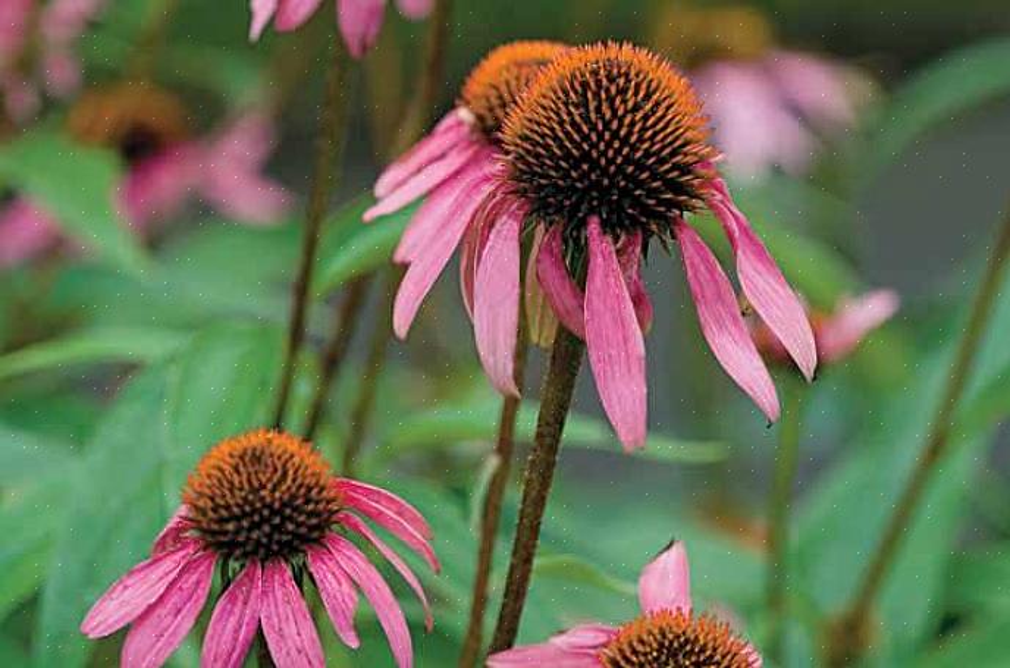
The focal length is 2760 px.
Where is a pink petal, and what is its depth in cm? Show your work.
Position in the image: (615, 342)
Opposite edges: (592, 219), (633, 448)
Apparent span = sqrt((633 - 592)**2 + (448 - 219)**2) = 233 px
Real span ~ 3.5 cm
Distance from the camera = focal length * real span / apparent span = 2760 * 3.5 / 233 = 41.5 cm
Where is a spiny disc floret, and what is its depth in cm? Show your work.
Position in the image: (609, 140)
Opposite edges: (504, 126), (717, 154)
Apparent span = sqrt((717 - 504)**2 + (154 - 126)**2) = 215 px
Real span ~ 3.5 cm
Distance from the camera = focal length * real span / apparent span = 2760 * 3.5 / 215 = 44.9 cm
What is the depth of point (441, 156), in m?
0.493
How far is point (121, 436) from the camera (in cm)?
52.5
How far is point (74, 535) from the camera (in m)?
0.496
